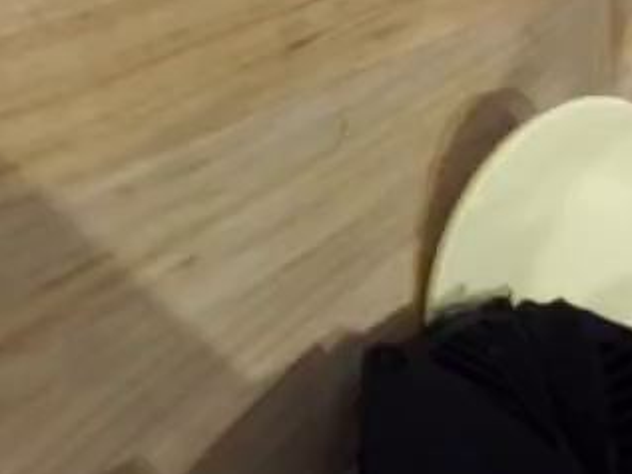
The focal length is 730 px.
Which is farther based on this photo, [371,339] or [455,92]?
[455,92]

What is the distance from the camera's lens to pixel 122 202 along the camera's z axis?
0.373 ft

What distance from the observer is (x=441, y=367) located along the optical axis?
0.160m

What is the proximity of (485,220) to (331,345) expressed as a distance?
0.058 meters

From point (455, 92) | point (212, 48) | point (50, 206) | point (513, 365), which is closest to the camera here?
point (50, 206)

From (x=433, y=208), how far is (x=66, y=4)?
0.100 m

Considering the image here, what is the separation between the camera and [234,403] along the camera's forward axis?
0.137 m

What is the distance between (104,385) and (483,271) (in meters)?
0.110

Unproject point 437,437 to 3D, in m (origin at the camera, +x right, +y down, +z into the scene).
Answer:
(0.023, 0.039, 0.138)

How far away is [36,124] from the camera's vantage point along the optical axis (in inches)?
4.00

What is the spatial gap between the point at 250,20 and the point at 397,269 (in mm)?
74

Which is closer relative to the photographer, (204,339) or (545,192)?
(204,339)

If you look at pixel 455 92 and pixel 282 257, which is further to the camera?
pixel 455 92

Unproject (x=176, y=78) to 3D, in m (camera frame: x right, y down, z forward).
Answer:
(-0.023, -0.026, 0.120)

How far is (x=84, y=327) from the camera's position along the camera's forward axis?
110 mm

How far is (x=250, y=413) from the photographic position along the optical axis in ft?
0.462

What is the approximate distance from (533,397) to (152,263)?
0.084 metres

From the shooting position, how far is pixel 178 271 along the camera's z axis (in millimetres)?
124

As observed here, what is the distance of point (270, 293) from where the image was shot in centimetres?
14.3

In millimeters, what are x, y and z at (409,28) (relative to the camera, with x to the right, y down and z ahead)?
(23, -50, 175)

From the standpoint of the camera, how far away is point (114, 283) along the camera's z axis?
114 millimetres

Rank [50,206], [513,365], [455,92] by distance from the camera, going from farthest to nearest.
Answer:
[455,92] > [513,365] > [50,206]
